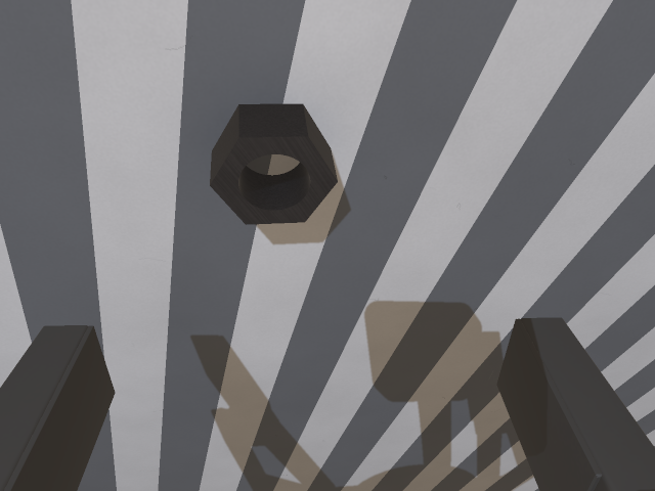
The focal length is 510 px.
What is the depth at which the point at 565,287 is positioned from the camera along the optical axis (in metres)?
0.187

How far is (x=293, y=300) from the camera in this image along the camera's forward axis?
0.173 meters

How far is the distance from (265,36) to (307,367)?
0.137 m

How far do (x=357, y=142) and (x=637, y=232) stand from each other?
105 mm

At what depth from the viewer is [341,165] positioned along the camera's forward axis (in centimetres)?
13.4

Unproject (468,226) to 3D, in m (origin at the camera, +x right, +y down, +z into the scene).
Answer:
(0.043, -0.006, 0.157)

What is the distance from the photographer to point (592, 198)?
155 millimetres

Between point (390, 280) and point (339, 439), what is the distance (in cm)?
12.7

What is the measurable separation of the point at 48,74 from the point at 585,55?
120mm

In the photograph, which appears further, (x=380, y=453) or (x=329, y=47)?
(x=380, y=453)

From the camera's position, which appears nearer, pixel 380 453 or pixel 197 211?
pixel 197 211

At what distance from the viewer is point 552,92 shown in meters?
0.125

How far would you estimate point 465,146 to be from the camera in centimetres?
13.4

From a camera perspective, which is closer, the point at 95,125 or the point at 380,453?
the point at 95,125

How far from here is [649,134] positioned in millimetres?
139

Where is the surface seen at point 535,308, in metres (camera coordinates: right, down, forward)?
(0.080, 0.024, 0.195)

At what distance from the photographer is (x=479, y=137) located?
0.133 m

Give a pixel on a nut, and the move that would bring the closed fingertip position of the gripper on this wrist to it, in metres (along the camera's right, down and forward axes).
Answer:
(272,190), offset (-0.010, -0.039, 0.015)
